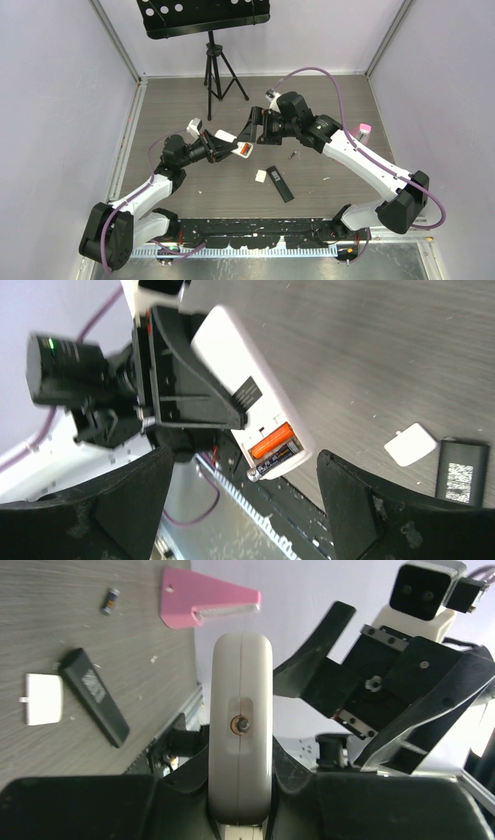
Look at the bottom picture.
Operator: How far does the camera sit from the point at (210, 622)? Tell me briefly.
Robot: Depth: 753 millimeters.
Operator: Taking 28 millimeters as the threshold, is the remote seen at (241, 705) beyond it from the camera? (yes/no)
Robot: yes
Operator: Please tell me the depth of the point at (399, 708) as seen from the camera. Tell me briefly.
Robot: 221 millimeters or so.
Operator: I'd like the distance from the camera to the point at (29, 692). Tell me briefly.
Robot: Around 231 millimeters.
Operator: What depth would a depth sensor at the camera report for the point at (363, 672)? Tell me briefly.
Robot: About 240 millimeters from the camera.
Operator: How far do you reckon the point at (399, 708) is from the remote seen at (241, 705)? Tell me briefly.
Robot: Best guess: 205 millimeters.
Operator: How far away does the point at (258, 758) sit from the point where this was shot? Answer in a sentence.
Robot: I'd estimate 68 millimeters.
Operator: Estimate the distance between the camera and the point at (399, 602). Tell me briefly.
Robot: 226 millimeters from the camera.
